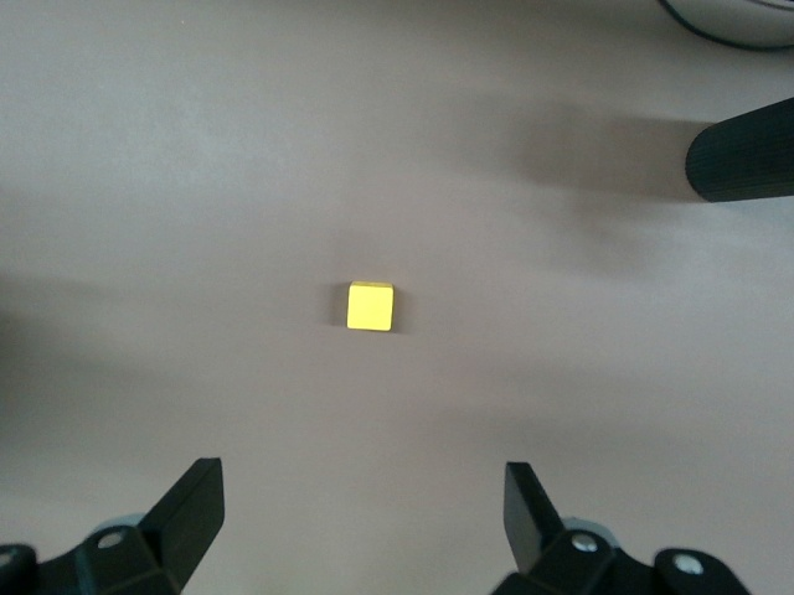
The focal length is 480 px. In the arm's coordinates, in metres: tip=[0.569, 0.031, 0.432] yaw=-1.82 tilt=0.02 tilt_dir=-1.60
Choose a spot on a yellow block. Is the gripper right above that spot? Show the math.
Yellow block: at (370, 304)
Where the gripper would land: (380, 314)
Offset right in the image ~ -0.011 m
Offset up in the image ~ 0.012 m
Image right, in the arm's axes = (cos(yaw), sin(yaw)) = (cos(-1.82), sin(-1.82)) = (-0.247, -0.969)
Image up, in the arm's axes = (-sin(yaw), cos(yaw)) = (0.969, -0.247)
Move = offset right * image right + offset up * image up = -0.011 * (-0.247, -0.969) + 0.012 * (0.969, -0.247) = (0.014, 0.008) m
Goal = tip + move = (0.569, 0.031) + (0.014, 0.008) = (0.583, 0.039) m
Length of the move = sqrt(0.014**2 + 0.008**2) = 0.016 m
Lined up (within 0.02 m)? 0.016 < 0.02, so yes
